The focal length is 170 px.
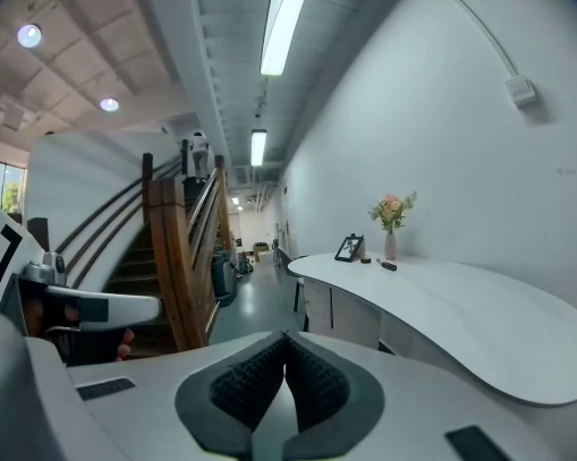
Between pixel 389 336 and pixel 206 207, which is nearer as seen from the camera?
pixel 389 336

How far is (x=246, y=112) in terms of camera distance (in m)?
2.210

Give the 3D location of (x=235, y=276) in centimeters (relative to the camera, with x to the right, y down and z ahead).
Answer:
(-85.7, 74.0, 261.4)

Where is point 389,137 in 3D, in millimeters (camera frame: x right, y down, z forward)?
(590, -557, 876)

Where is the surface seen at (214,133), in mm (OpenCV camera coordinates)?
(-1078, -1463, 2278)

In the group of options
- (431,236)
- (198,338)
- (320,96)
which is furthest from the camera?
(320,96)

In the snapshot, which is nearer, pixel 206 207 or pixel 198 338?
pixel 198 338

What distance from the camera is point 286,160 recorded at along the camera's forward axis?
11.440ft

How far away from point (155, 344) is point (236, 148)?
3350 mm

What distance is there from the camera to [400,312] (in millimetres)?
323

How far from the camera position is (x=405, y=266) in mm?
635

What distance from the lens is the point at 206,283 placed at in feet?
5.661

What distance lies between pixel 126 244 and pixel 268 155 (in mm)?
3145

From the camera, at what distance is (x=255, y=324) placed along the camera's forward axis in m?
1.647

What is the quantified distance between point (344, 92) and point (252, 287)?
3.005 metres

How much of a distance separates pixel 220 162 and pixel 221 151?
203 mm

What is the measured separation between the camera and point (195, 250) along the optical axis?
1260mm

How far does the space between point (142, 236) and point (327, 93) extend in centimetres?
319.3

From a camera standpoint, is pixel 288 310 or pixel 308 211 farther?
pixel 308 211

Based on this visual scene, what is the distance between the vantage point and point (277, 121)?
8.336 feet

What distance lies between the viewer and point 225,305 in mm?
2148

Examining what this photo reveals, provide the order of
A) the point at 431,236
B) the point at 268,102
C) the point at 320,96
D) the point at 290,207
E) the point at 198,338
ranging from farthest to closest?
the point at 290,207
the point at 268,102
the point at 320,96
the point at 198,338
the point at 431,236

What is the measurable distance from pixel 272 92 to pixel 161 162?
3.011m
